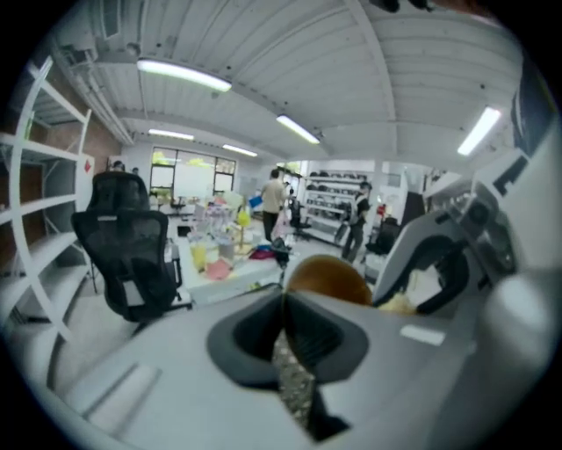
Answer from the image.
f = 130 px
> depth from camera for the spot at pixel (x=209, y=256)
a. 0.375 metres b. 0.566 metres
b.
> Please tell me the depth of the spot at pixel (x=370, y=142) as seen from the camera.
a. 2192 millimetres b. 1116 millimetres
a.
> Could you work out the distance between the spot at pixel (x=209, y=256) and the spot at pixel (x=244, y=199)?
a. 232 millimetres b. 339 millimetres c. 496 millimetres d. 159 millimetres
b.
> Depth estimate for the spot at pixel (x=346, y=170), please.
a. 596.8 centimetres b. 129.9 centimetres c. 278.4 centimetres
c.
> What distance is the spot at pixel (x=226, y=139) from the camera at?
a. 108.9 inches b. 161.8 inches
a.
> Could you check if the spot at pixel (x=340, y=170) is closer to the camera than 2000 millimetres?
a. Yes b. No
b.
